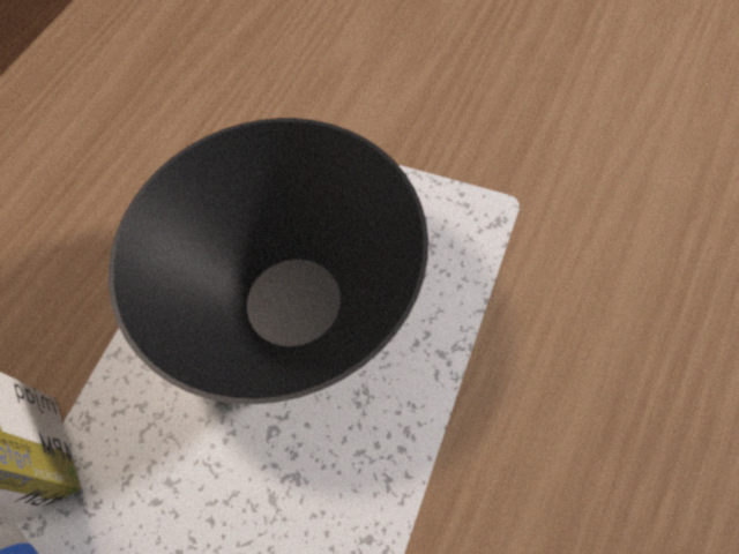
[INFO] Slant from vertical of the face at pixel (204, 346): 35 degrees
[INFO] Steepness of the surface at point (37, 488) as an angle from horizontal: 90 degrees
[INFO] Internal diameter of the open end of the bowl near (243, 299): 6.8 inches
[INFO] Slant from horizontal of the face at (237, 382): 56 degrees
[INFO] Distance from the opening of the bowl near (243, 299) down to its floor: 3.1 inches
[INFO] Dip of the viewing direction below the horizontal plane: 64 degrees
